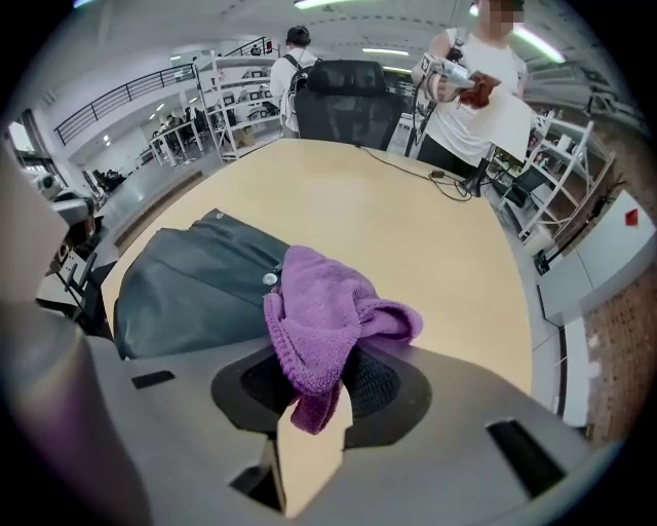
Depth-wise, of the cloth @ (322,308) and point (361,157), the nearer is the cloth @ (322,308).
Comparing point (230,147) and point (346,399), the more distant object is point (230,147).
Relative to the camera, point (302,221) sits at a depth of twelve inches.
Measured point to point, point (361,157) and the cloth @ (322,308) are twenty-four inches apart.
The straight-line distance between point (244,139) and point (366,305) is one hundred thirty-seven inches.
